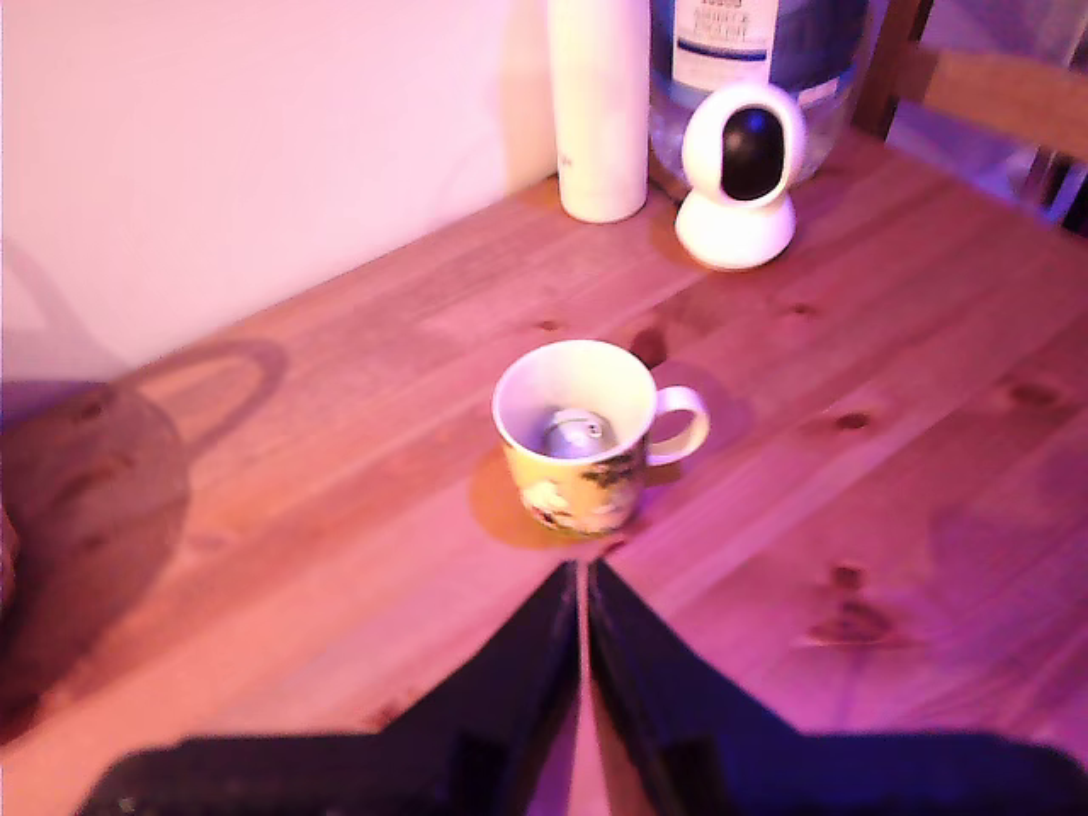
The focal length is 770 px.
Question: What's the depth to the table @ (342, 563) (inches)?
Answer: 16.4 in

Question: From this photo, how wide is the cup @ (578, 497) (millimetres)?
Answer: 90 mm

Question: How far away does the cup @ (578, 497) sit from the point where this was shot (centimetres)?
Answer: 37.9 cm

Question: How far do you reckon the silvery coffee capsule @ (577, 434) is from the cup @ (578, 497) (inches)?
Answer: 2.0 in

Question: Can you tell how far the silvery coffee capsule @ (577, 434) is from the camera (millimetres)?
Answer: 421 mm

